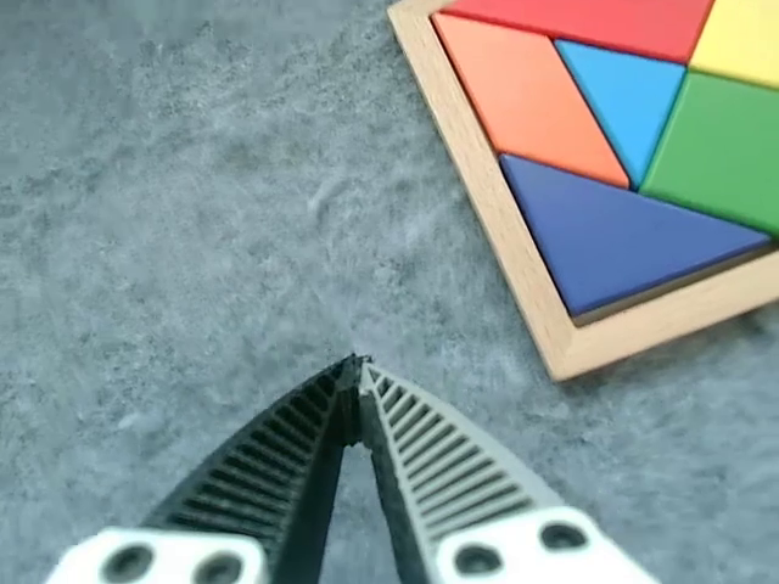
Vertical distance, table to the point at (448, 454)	4.8 centimetres
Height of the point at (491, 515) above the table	5.9 centimetres
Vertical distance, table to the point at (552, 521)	6.2 centimetres
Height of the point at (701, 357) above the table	0.0 centimetres
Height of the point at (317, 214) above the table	0.0 centimetres
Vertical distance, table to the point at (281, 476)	5.6 centimetres
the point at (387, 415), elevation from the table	3.9 centimetres
